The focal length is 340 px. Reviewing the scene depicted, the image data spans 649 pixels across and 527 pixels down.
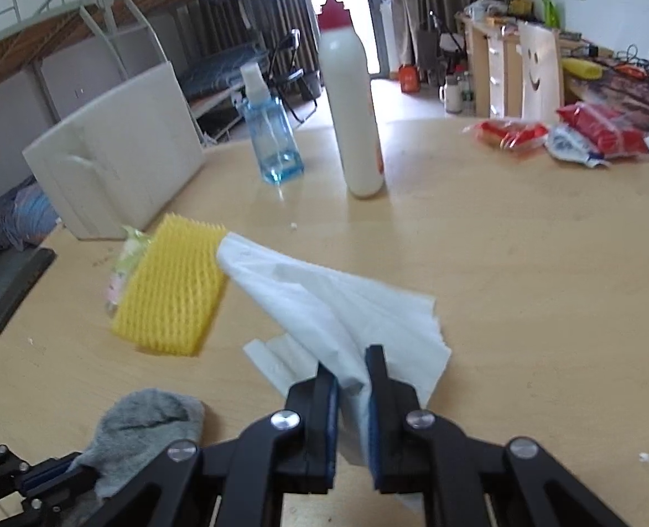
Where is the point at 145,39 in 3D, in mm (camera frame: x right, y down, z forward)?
(-1881, -2268, 2542)

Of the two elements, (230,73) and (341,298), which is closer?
(341,298)

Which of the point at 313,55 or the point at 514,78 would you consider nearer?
the point at 514,78

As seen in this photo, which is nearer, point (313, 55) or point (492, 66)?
point (492, 66)

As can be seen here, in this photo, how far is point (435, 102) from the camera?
97.01 inches

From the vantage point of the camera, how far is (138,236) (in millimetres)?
269

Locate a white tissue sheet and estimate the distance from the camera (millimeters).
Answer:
(327, 300), 132 millimeters

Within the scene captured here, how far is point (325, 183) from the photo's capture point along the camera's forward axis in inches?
13.01

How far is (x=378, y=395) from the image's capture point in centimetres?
8.8

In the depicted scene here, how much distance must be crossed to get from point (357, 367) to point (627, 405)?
0.16 meters

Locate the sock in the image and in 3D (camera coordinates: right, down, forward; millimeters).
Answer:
(145,422), at (-108, 92, 165)

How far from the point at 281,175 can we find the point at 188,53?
13.072 ft

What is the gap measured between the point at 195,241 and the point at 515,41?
1.50 metres

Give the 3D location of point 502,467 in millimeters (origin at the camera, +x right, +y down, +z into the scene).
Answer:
(40, 47, 60)

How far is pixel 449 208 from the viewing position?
0.856 ft

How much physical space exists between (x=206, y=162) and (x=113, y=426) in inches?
15.31

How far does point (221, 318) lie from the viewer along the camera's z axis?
0.756 ft

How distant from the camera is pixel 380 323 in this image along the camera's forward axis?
126mm

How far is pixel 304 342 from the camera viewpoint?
0.11m
